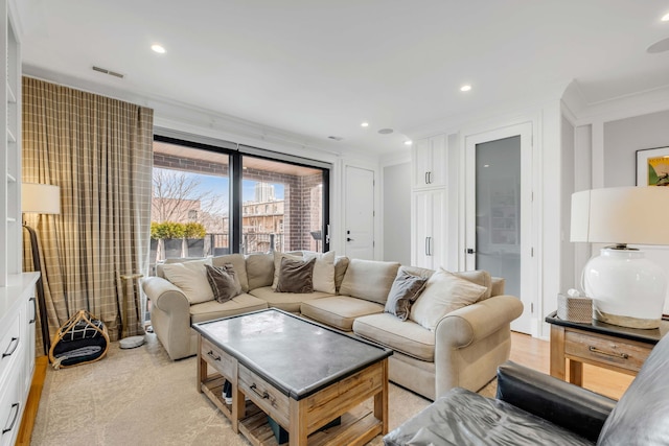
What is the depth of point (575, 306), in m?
1.541
